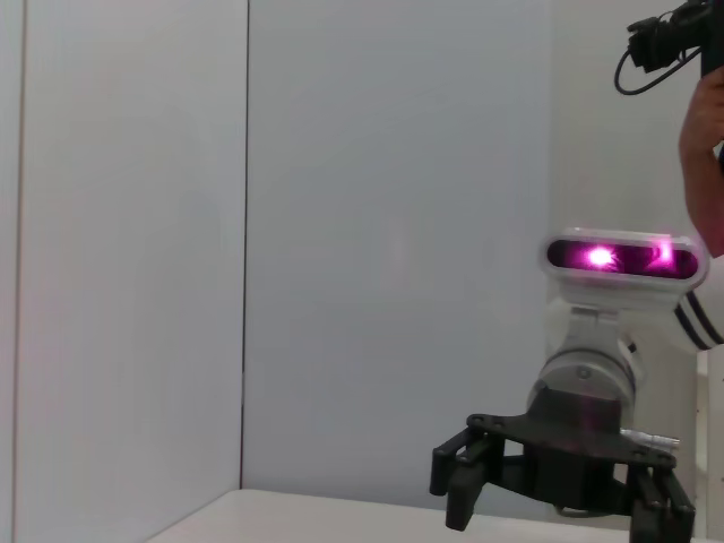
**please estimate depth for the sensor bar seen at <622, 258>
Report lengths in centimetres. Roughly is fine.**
38 cm

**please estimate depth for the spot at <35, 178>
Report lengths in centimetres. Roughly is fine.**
54 cm

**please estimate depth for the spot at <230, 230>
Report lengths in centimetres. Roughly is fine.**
84 cm

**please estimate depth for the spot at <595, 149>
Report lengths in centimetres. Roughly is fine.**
149 cm

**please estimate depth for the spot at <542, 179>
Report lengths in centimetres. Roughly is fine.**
82 cm

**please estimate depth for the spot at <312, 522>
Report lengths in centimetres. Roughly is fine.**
76 cm

